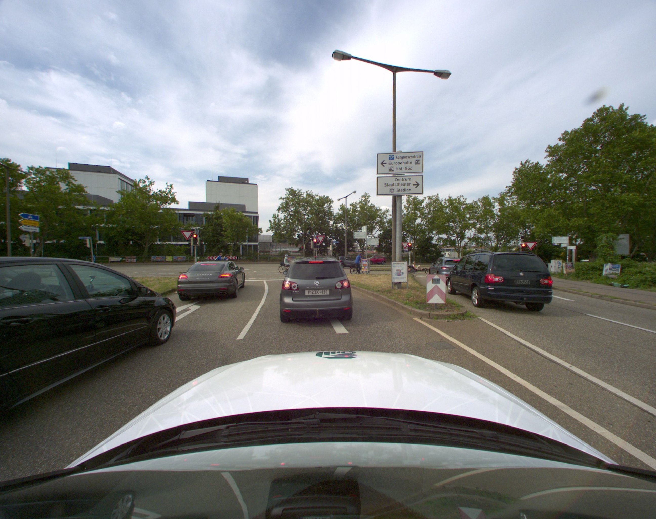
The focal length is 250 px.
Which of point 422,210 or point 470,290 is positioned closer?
point 470,290

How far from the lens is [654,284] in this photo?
40.8 feet

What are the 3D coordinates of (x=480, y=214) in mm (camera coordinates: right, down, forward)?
(31754, -9254, 52600)

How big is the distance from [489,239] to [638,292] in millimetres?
55964

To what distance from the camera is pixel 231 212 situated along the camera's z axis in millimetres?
38843

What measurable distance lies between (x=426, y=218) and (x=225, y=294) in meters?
47.2

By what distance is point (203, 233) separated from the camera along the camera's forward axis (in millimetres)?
39260

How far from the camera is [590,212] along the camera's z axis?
32283 mm

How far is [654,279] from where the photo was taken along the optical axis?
12444 millimetres

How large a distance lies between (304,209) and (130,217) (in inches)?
996

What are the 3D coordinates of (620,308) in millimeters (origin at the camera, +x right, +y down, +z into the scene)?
(9331, 1619, 7964)

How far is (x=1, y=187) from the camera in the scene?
2949cm

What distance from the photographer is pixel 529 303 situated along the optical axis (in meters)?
7.25

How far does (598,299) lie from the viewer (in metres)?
10.1

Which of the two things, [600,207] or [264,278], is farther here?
[600,207]

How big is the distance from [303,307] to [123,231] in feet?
135

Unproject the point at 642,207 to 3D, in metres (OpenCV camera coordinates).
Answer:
(37.48, -6.04, 29.65)

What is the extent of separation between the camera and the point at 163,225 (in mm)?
36379

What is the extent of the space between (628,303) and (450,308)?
838 centimetres

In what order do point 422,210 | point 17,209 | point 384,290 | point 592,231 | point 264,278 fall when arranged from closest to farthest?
point 384,290 < point 264,278 < point 17,209 < point 592,231 < point 422,210

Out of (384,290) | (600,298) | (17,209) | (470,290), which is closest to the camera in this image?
(470,290)

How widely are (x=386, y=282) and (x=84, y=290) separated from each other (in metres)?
11.5

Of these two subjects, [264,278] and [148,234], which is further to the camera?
[148,234]
